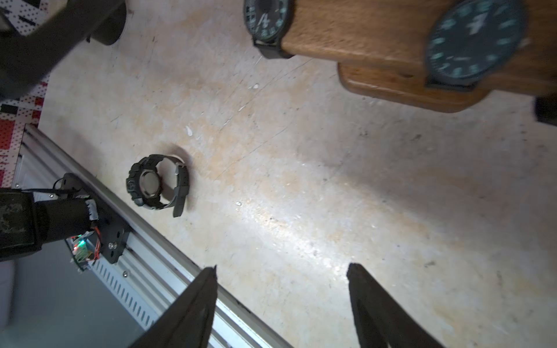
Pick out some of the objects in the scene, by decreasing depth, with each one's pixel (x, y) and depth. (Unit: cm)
black wristwatch: [144, 182], 26.5 cm
black wristwatch: [267, 21], 14.8 cm
black wristwatch: [473, 39], 10.0 cm

